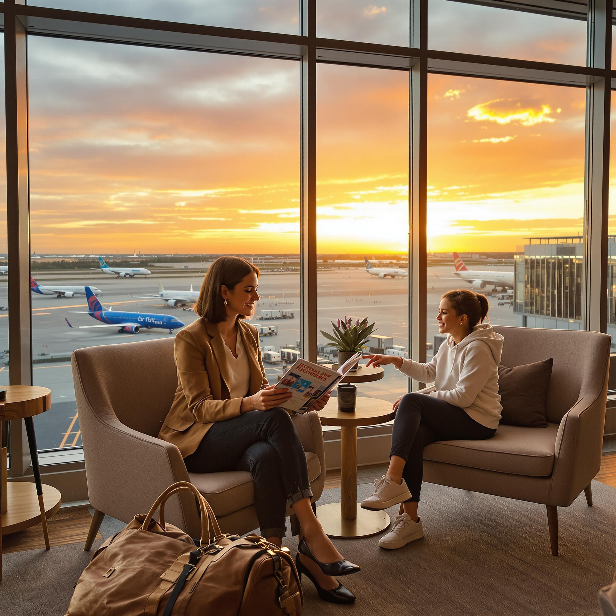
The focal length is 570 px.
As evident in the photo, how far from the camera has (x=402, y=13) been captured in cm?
358

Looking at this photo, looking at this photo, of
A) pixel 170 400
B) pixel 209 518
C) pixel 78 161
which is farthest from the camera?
pixel 78 161

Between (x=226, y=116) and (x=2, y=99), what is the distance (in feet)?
3.86

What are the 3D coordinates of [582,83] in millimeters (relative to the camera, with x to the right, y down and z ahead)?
(1970, -1614, 4098)

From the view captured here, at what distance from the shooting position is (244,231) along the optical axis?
343 centimetres

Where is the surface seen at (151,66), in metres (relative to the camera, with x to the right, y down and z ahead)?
(-0.88, -1.35, 3.19)

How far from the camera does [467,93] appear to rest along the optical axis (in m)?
3.85

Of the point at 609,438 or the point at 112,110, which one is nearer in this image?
the point at 112,110

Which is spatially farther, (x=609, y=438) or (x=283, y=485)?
(x=609, y=438)

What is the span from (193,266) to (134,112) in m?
0.91

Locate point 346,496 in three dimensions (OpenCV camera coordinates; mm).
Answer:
(186, 900, 2719)

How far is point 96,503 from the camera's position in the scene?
7.68 ft

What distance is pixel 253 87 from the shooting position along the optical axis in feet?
11.1

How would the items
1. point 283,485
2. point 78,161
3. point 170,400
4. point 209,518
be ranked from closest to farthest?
point 209,518 → point 283,485 → point 170,400 → point 78,161

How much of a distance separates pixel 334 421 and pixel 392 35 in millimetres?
2462

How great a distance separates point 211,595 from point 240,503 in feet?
2.45

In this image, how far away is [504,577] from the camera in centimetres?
224

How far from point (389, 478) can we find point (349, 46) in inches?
97.3

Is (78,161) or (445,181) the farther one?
(445,181)

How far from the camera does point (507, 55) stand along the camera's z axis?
12.7 ft

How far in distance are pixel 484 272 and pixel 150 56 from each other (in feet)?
8.22

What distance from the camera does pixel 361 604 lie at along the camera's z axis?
6.75ft

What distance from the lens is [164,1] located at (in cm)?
316
